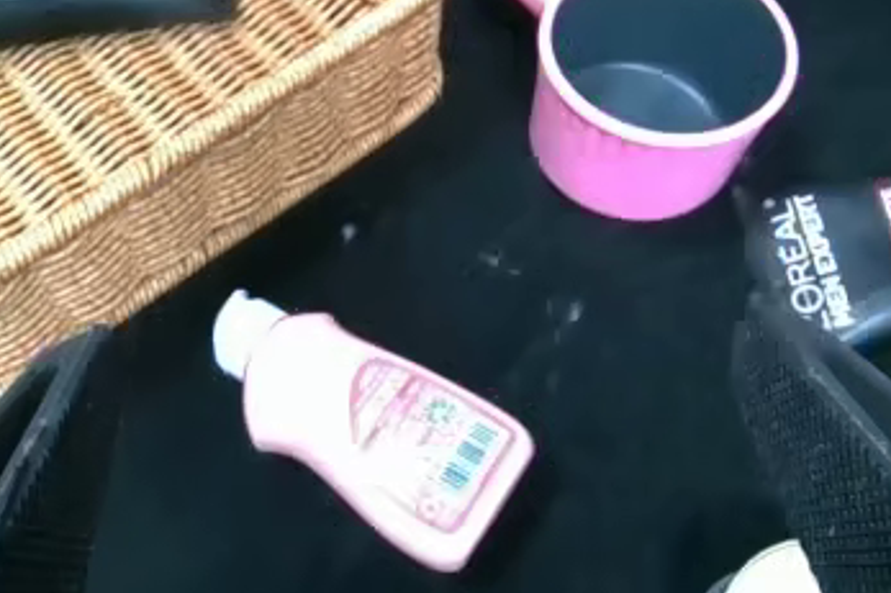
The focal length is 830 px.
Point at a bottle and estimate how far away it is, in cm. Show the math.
Pixel: (417, 450)
Edges: (214, 331), (498, 510)
Span in pixels = sqrt((498 - 214)^2 + (510 - 331)^2) = 336 px
Actual span: about 11.1 cm
Distance from the camera = focal length * actual span / span in pixels = 830 * 11.1 / 336 = 27.4 cm
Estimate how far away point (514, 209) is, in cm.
32.4
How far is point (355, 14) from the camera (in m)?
0.353
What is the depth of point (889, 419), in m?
0.092
